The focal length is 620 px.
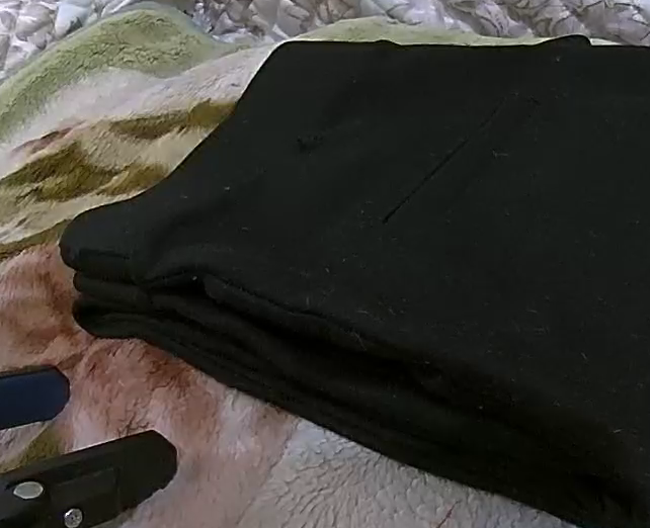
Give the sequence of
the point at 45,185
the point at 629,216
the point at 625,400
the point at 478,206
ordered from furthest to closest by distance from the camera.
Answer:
1. the point at 45,185
2. the point at 478,206
3. the point at 629,216
4. the point at 625,400

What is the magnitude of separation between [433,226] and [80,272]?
0.12 meters

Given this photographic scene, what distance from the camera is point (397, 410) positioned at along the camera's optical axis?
12.9 cm

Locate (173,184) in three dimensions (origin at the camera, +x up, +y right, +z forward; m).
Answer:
(0.032, -0.058, 0.232)

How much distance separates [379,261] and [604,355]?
0.06m

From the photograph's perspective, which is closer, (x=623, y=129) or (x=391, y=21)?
(x=623, y=129)

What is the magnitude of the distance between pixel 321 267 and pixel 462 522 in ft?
0.22

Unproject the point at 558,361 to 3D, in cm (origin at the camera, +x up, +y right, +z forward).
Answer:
(-1.7, 4.3, 10.9)

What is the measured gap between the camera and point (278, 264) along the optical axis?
0.15 meters

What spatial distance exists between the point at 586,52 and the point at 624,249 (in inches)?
5.22

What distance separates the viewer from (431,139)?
20.8 cm

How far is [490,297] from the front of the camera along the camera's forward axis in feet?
0.42

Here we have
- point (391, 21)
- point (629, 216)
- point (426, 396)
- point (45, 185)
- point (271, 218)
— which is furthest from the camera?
point (391, 21)

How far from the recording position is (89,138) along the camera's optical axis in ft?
1.09

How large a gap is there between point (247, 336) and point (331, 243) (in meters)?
0.03

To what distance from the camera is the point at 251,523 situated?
134mm

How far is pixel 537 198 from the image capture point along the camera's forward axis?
16.1 cm

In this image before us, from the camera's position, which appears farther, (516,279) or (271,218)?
(271,218)

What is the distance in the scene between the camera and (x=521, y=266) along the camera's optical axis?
13.7 cm

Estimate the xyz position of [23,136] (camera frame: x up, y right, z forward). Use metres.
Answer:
(0.105, -0.222, 0.415)

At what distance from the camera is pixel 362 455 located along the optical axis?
0.14 meters

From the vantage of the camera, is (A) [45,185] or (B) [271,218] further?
(A) [45,185]

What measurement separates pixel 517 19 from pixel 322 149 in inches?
8.92
